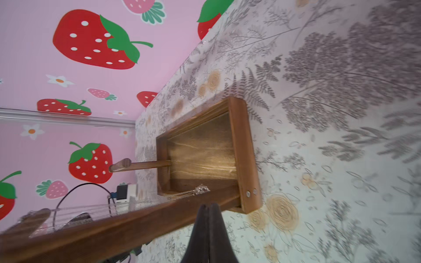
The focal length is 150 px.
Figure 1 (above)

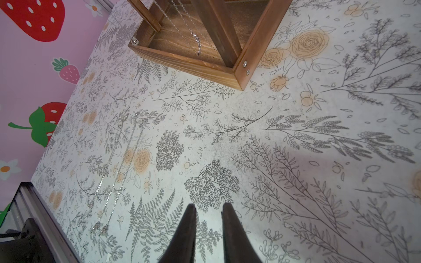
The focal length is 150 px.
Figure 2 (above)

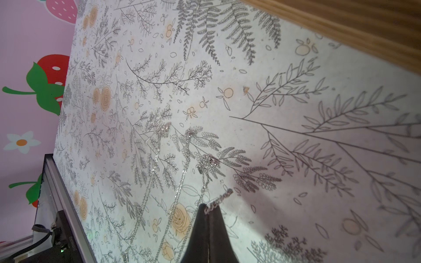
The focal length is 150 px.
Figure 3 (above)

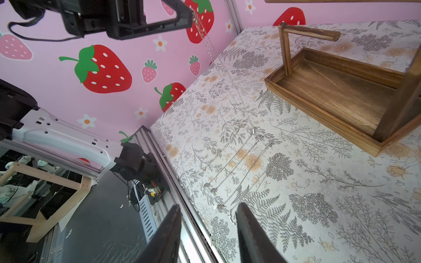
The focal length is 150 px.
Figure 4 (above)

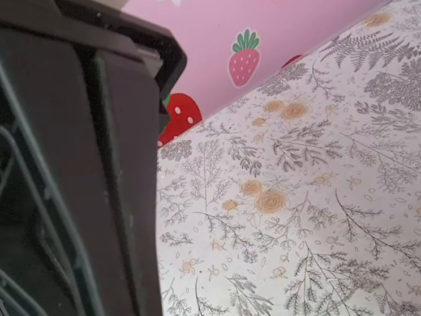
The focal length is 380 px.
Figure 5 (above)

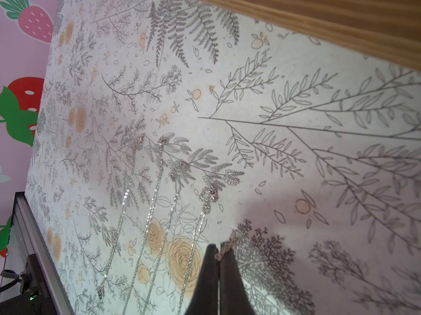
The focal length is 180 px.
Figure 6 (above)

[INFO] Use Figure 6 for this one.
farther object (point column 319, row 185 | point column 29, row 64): Point column 29, row 64.
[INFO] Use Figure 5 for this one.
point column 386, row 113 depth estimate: 60.0 cm.
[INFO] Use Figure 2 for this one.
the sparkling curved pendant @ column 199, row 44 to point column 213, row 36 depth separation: 12.7 cm.
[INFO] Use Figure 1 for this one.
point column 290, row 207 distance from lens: 18.0 cm.
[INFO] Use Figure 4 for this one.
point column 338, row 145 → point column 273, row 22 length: 61.5 cm.
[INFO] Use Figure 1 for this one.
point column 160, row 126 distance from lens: 52.3 cm.
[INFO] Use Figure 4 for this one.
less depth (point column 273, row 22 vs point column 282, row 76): Point column 282, row 76.
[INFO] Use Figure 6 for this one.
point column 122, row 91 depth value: 21.4 cm.
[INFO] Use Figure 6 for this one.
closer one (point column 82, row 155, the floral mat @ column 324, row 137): The floral mat @ column 324, row 137.
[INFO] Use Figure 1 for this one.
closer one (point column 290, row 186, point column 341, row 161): Point column 341, row 161.
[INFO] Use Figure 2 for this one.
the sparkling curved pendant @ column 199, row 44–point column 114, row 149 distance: 26.2 cm.
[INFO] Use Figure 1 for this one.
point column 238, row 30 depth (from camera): 26.3 cm.
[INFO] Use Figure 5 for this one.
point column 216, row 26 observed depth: 73.6 cm.
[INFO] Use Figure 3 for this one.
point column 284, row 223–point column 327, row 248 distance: 2.3 cm.
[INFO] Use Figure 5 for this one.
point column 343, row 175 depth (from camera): 53.8 cm.
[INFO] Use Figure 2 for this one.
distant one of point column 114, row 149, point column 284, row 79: Point column 114, row 149.
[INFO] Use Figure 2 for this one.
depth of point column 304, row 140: 15.2 cm.
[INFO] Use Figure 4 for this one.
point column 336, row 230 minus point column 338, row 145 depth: -6.3 cm.
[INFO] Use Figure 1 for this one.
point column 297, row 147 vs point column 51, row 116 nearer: Point column 297, row 147.
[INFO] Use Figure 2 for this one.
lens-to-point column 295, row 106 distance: 16.6 cm.
